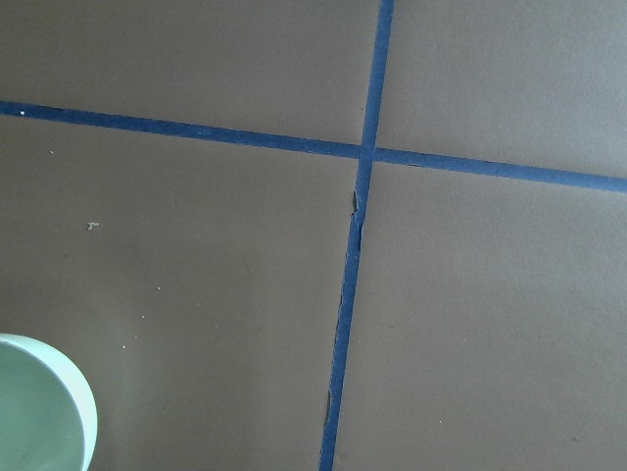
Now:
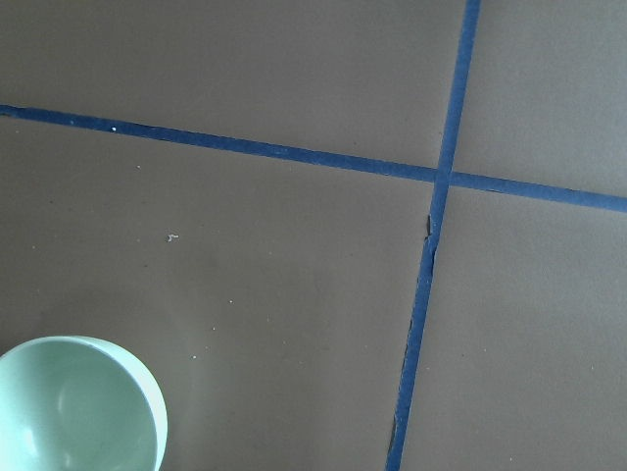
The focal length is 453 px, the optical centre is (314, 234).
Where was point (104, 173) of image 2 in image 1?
[14, 160]
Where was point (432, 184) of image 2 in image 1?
[356, 161]
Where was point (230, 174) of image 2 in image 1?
[151, 157]
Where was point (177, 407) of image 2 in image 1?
[110, 399]
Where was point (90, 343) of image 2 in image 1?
[6, 341]
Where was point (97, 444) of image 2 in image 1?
[26, 444]
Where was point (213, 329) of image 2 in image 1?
[142, 317]
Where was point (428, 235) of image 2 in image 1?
[354, 211]
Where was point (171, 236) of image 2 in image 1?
[92, 224]
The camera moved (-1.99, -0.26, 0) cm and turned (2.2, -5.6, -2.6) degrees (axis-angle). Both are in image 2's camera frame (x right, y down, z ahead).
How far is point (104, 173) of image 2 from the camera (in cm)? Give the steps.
In image 1: (14, 160)
Lens distortion: small
Without the rotation = (14, 160) rotated by (-2.2, 5.6, 2.6) degrees = (78, 170)
Parallax in x = 78 − 104 = -26 px
Pixels from centre = 78 − 314 = -236 px
Depth = (focal length × move right − pixels from centre × move ahead) / parallax = (453 × (-1.99) − (-236) × 0) / (-26) = (-901.47 − 0) / (-26) = -901.47 / (-26) = 34.7 cm
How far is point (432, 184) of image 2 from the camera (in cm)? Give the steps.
In image 1: (356, 161)
Lens distortion: small
Without the rotation = (356, 161) rotated by (-2.2, 5.6, 2.6) degrees = (404, 181)
Parallax in x = 404 − 432 = -28 px
Pixels from centre = 404 − 314 = 90 px
Depth = (focal length × move right − pixels from centre × move ahead) / parallax = (453 × (-1.99) − 90 × 0) / (-28) = (-901.47 − 0) / (-28) = -901.47 / (-28) = 32.2 cm
